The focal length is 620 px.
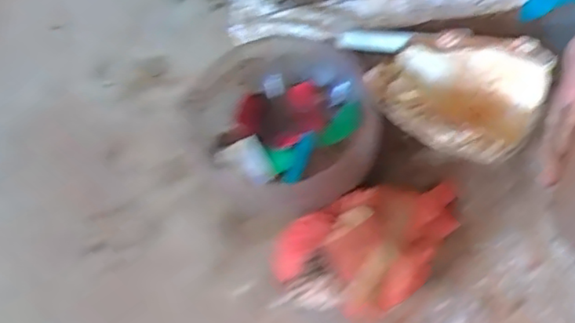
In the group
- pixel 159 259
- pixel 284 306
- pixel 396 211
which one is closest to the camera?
pixel 396 211

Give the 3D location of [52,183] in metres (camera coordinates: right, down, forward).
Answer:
(-0.334, 0.030, 0.932)

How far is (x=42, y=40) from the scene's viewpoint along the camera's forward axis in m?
1.13

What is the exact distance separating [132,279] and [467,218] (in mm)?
450

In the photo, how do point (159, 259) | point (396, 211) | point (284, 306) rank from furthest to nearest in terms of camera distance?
point (159, 259)
point (284, 306)
point (396, 211)

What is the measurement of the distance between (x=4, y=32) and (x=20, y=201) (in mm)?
356

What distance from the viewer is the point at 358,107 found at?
881 mm

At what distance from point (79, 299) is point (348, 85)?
1.513 feet

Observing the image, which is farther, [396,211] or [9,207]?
[9,207]

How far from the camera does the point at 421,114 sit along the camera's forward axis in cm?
80.3

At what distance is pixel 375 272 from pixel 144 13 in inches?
25.60

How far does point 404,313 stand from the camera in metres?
0.75

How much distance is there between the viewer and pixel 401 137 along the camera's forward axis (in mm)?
831

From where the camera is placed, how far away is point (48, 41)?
113.4cm

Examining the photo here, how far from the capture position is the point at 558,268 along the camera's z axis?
0.74 meters

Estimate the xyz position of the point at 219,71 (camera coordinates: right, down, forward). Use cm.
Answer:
(-9.3, -12.5, 86.5)

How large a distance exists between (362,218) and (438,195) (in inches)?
5.48

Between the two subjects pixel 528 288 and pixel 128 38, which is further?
pixel 128 38

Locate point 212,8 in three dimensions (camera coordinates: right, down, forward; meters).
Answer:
(-0.127, -0.262, 1.062)

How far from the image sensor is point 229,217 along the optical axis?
84.7 centimetres

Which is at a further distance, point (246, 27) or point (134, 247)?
point (246, 27)

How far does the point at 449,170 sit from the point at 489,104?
118mm

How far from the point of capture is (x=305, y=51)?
2.969 feet
